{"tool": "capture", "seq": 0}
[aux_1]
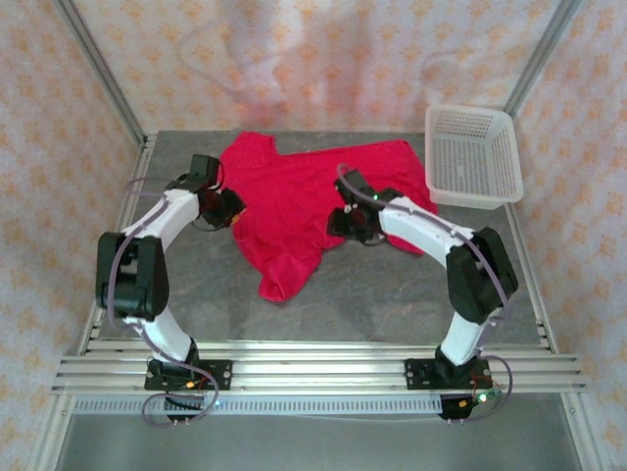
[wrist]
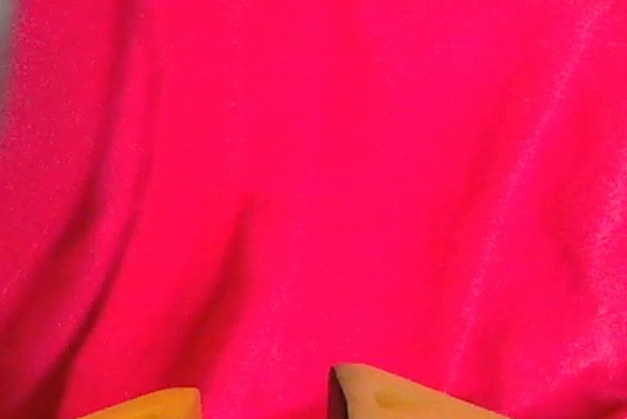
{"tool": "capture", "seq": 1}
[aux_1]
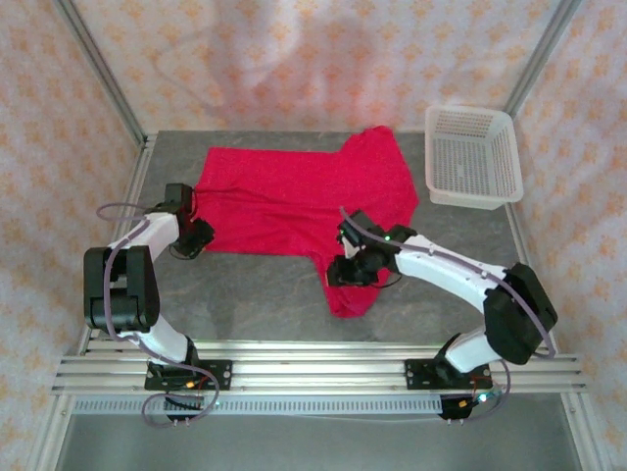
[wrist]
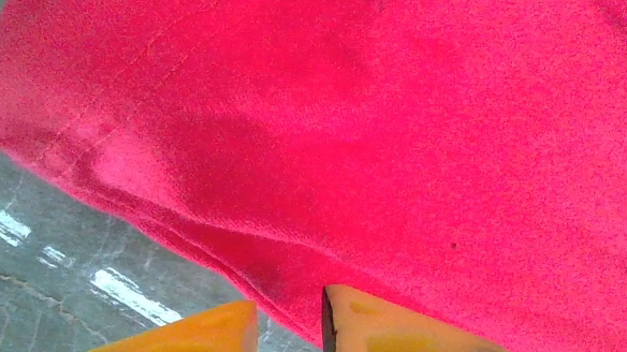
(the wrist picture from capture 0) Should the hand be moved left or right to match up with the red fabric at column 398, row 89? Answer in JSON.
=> {"result": "right"}
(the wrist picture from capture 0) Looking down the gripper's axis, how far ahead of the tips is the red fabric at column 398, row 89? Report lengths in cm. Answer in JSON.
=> {"result_cm": 11.1}
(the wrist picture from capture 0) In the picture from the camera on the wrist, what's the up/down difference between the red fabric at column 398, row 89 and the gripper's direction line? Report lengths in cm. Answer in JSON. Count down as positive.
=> {"down_cm": -0.7}
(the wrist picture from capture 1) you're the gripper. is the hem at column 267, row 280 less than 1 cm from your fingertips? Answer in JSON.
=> {"result": false}
